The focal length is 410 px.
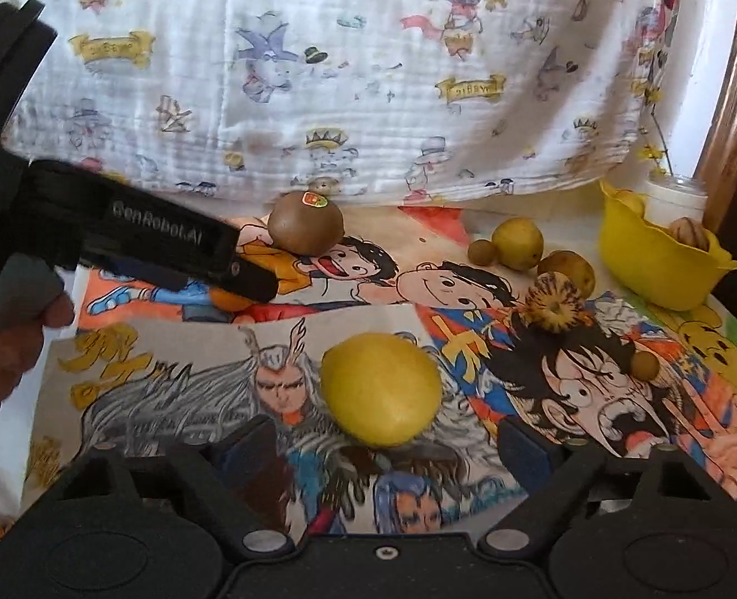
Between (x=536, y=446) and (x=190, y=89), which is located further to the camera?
(x=190, y=89)

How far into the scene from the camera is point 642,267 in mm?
399

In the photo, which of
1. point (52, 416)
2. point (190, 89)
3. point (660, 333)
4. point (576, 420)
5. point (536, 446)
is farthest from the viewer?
point (660, 333)

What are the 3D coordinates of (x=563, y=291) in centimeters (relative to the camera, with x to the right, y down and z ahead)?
(15.6, -0.8, 30.8)

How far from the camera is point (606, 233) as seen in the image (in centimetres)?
45.2

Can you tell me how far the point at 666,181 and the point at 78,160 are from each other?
602 mm

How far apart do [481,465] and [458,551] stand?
0.167 metres

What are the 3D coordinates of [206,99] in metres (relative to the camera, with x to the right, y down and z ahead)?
(-0.126, -0.155, 0.277)

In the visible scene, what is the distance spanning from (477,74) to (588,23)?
0.182 meters

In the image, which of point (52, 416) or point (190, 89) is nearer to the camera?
point (52, 416)

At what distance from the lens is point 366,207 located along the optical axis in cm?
42.3

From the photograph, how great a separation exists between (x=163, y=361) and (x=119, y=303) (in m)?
0.075

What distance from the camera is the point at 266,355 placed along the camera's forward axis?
24.5cm

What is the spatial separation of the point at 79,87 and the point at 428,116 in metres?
0.300

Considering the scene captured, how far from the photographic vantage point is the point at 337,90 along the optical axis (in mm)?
305

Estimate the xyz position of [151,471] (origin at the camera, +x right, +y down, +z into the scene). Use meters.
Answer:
(-0.048, 0.036, 0.076)

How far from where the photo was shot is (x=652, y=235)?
0.370m

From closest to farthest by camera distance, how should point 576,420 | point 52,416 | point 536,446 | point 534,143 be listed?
1. point 536,446
2. point 52,416
3. point 576,420
4. point 534,143

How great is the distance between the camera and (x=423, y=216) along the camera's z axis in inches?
17.31

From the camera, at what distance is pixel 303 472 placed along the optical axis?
17.7cm

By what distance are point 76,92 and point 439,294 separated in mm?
352

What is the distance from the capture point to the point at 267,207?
1.235 feet

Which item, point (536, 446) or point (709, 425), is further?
point (709, 425)
